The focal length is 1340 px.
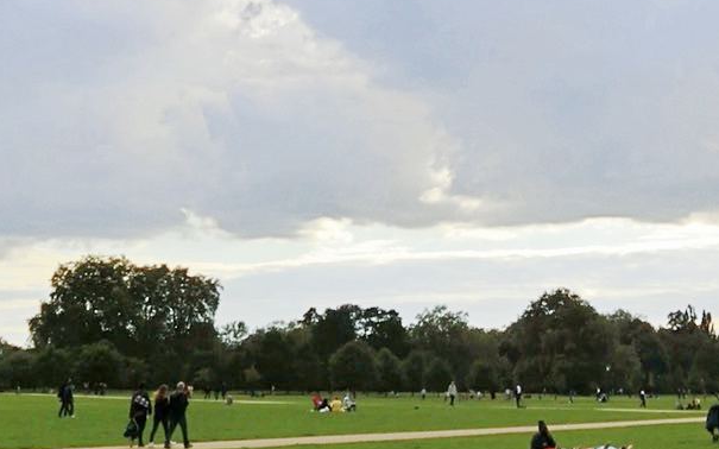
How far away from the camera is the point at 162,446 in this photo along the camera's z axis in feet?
122

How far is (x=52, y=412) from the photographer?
212ft

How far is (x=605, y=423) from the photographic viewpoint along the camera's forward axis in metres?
52.3

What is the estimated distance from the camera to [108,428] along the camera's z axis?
48497 mm

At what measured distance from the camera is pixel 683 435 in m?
41.9

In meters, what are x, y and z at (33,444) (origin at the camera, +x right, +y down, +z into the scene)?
(-8.61, 5.87, 37.47)

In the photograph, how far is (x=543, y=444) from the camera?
30.2 metres

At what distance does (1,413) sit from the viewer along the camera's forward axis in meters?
62.1

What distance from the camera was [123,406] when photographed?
244 feet

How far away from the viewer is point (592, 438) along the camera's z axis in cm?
3981
